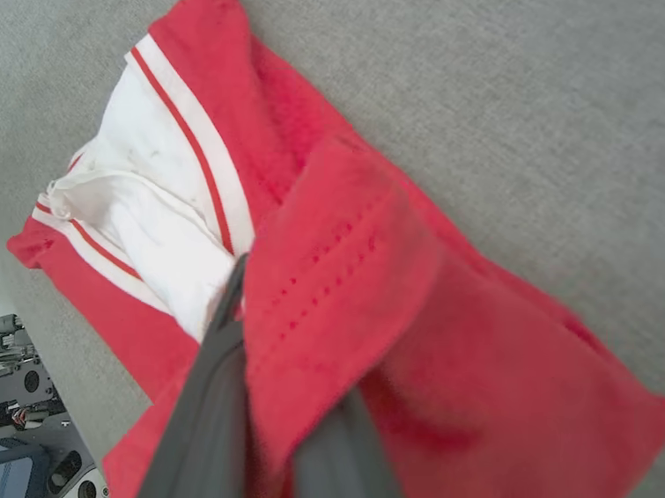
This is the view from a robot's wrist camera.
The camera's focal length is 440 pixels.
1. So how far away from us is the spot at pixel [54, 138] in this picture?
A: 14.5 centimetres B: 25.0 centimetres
B: 25.0 centimetres
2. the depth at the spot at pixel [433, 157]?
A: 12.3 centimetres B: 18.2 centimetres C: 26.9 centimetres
B: 18.2 centimetres
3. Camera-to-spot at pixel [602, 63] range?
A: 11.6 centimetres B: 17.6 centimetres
B: 17.6 centimetres
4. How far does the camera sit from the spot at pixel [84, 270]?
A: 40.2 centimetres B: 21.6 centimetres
B: 21.6 centimetres
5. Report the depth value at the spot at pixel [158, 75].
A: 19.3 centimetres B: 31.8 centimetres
A: 19.3 centimetres
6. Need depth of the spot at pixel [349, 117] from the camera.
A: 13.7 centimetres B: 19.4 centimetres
B: 19.4 centimetres
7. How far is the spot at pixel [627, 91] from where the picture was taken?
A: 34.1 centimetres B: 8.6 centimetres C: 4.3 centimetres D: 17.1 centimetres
D: 17.1 centimetres
